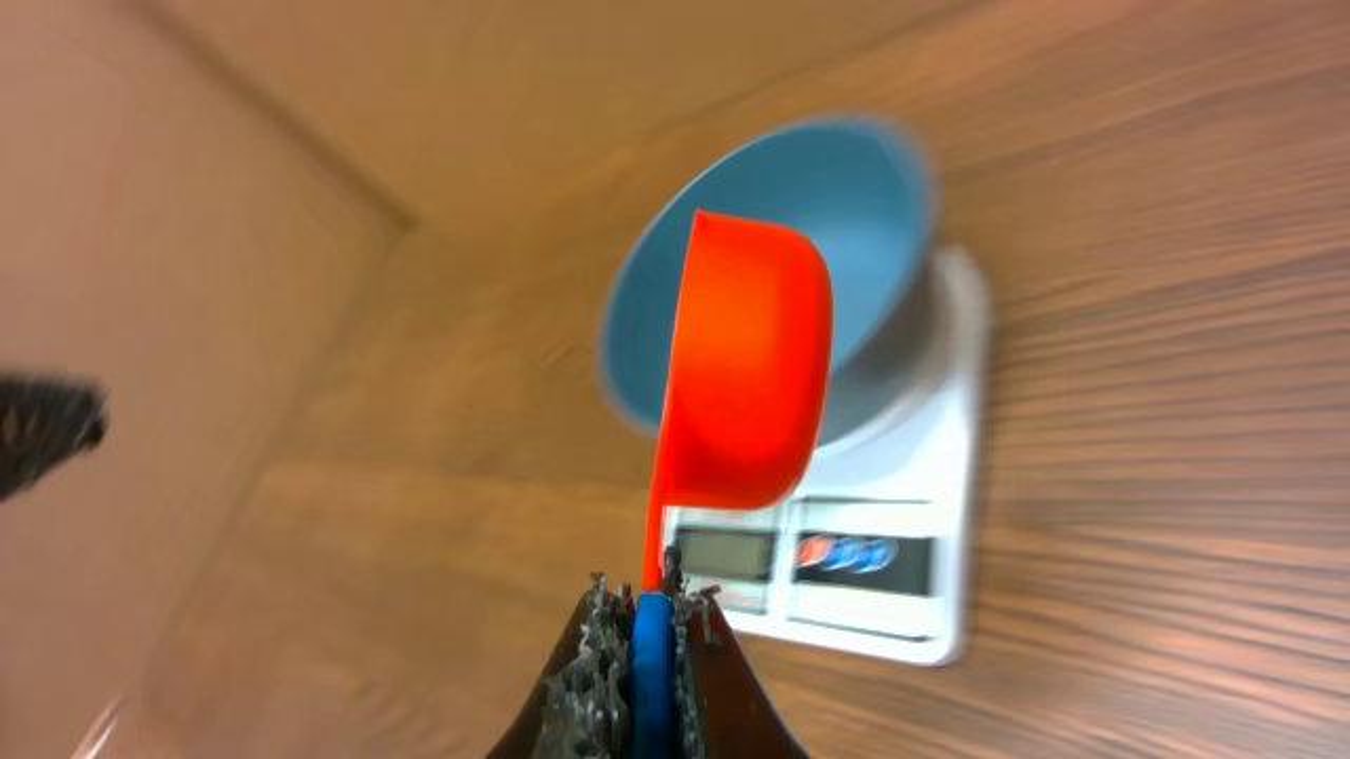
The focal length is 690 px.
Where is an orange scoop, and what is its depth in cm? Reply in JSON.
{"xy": [751, 317], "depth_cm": 12.3}
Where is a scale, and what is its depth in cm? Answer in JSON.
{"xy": [836, 566], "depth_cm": 29.3}
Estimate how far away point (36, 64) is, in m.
0.71
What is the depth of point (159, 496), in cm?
79.3
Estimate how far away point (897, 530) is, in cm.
28.2
